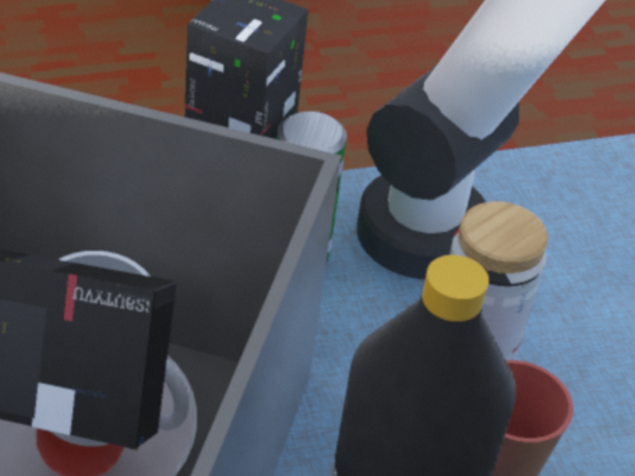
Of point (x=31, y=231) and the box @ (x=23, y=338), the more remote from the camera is point (x=31, y=231).
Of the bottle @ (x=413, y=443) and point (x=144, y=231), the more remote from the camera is point (x=144, y=231).
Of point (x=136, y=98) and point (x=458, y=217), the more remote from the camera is point (x=136, y=98).
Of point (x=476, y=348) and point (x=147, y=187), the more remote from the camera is point (x=147, y=187).
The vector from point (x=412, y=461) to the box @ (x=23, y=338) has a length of 227 mm.
